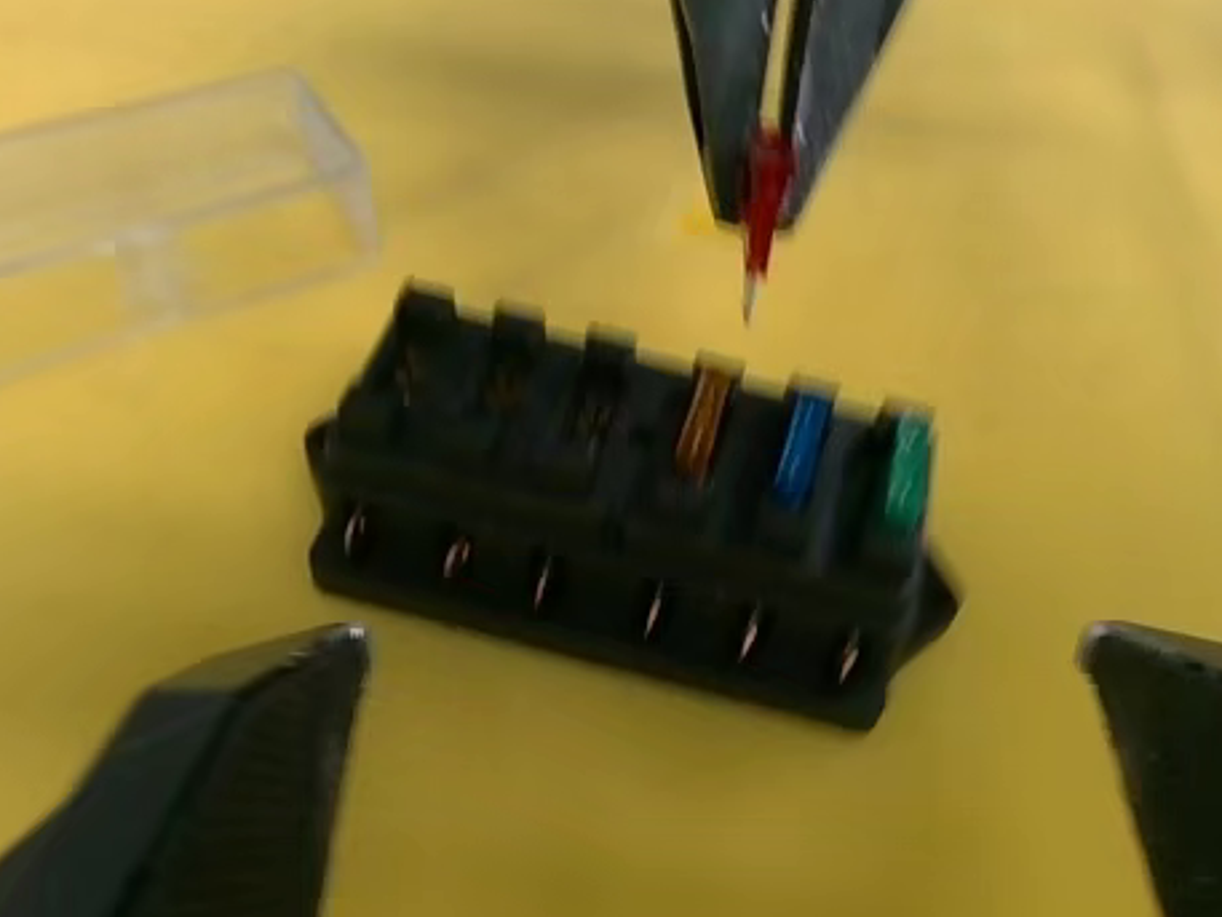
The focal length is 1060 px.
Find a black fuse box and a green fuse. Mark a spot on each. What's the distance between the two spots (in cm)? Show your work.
Black fuse box: pixel (594, 498), depth ≈ 15.6 cm
Green fuse: pixel (910, 437), depth ≈ 16.1 cm
Offset in the image plane ≈ 4.9 cm
Depth offset = 16.1 - 15.6 = 0.5 cm
Distance = √(offset in the image plane² + depth offset²) = √(4.9² + 0.5²) = 4.9 cm
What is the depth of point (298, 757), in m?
0.083
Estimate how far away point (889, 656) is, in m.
0.157
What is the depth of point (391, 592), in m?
0.165
